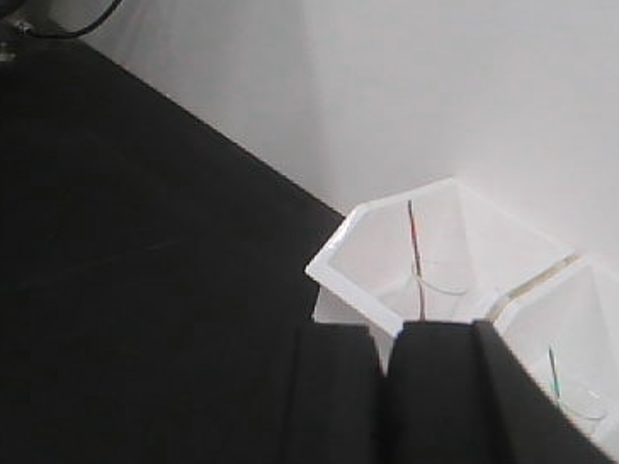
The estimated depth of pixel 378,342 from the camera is 658 mm.
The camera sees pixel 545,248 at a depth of 830 mm.
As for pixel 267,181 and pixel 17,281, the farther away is pixel 267,181.
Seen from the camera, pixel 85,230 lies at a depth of 790 mm.
